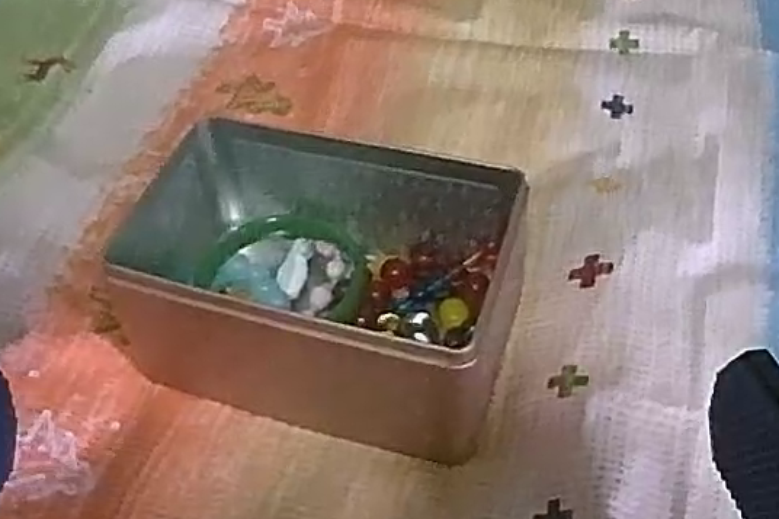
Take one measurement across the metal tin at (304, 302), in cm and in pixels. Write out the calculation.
Physical size ≈ 11.3 cm
Edge pixels: (277, 417), (344, 142)
Apparent size = sqrt((344 - 277)^2 + (417 - 142)^2) = 283 px
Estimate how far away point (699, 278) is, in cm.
36.6
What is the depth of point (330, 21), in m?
0.532
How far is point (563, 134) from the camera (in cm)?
44.4
